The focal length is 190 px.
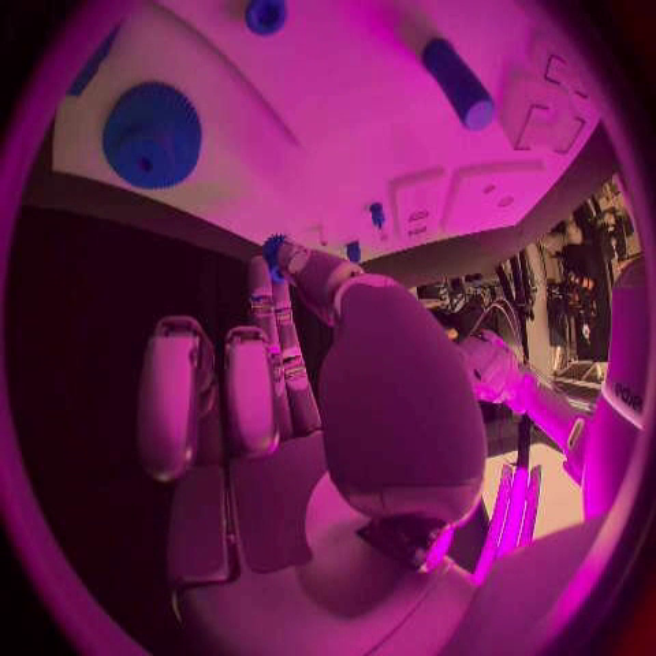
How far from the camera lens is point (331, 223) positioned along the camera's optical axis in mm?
198

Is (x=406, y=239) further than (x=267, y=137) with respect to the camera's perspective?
Yes

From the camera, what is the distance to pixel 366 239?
0.812ft

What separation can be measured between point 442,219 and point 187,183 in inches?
10.68

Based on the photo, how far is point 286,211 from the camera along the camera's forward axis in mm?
163

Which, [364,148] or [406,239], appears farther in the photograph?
[406,239]

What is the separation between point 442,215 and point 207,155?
0.800 ft

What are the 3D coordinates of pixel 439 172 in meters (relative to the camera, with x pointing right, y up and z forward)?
(0.104, 0.111, 0.123)

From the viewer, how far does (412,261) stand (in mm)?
357

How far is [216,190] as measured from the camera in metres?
0.116

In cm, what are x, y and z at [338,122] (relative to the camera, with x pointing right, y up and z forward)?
(0.9, 9.8, 8.4)

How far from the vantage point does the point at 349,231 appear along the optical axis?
0.722 feet

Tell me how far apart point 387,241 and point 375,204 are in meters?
0.097

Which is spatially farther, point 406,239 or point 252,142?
point 406,239

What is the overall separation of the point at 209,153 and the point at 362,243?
21.8cm

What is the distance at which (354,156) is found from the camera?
111mm

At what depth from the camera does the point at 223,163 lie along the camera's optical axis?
0.310 ft
